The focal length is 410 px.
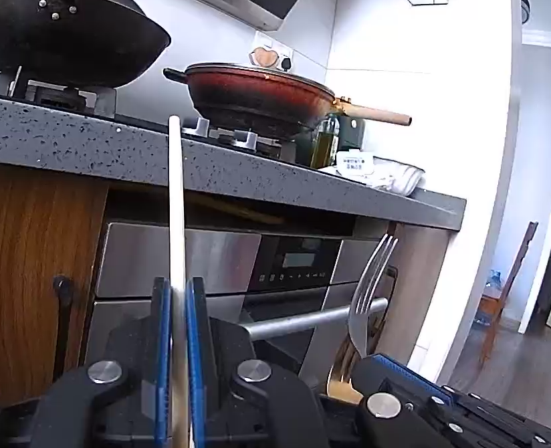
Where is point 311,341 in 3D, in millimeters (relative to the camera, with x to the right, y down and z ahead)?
(64, 191, 659)

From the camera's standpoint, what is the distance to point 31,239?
0.285 m

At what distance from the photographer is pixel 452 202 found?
1.110m

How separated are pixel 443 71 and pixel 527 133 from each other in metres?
2.643

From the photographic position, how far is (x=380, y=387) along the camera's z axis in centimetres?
18.6

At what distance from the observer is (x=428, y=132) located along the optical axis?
1171 millimetres

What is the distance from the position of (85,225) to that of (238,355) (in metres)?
0.275

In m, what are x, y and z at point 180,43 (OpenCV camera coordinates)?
(-0.227, -0.457, 0.954)

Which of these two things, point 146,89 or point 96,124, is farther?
point 146,89

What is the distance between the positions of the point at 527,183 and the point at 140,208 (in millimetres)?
3612

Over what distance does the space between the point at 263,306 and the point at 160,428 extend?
1.544 ft

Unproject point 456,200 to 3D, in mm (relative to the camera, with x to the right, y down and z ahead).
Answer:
(525, -57, 1105)

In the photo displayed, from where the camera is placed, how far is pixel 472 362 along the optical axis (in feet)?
7.386

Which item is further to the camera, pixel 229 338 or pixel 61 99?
pixel 61 99

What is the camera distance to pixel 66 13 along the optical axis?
15.48 inches

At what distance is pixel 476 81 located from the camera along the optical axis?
1.066m

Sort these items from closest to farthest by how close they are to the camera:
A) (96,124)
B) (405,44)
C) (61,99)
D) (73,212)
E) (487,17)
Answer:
(96,124) → (73,212) → (61,99) → (487,17) → (405,44)

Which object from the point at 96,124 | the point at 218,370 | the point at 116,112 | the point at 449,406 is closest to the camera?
the point at 218,370

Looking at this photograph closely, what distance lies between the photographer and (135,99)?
35.89 inches

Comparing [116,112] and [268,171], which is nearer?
[268,171]

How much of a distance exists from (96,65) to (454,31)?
1079 mm

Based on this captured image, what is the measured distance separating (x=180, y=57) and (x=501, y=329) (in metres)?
3.324

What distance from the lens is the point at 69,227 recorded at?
30.8 cm
